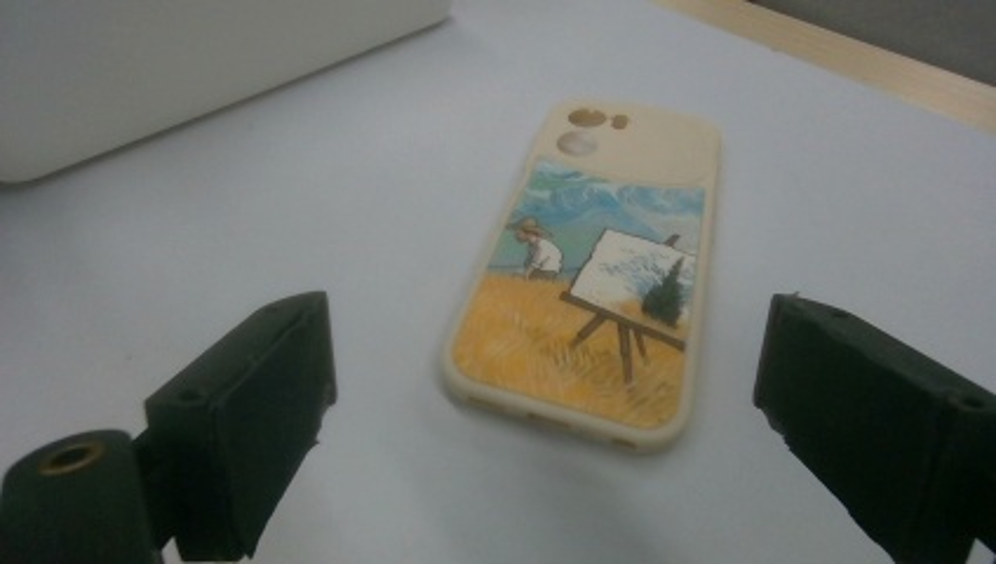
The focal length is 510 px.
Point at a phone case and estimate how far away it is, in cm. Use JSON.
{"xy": [571, 348], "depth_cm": 16.3}
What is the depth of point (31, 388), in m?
0.173
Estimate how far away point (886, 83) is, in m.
0.315
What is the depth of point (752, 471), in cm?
15.3
